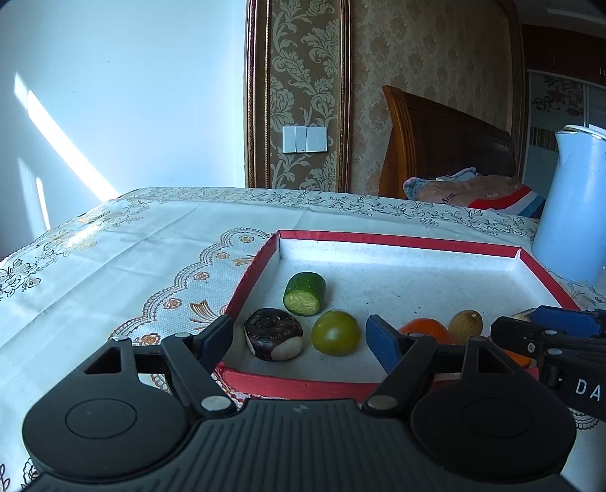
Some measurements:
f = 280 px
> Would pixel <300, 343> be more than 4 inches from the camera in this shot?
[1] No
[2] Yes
2
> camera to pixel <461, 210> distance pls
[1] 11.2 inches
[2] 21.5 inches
2
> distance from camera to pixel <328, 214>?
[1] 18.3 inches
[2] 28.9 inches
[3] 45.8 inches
1
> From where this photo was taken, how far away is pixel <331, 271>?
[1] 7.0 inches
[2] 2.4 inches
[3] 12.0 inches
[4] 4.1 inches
3
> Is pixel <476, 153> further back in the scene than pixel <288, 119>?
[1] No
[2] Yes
2
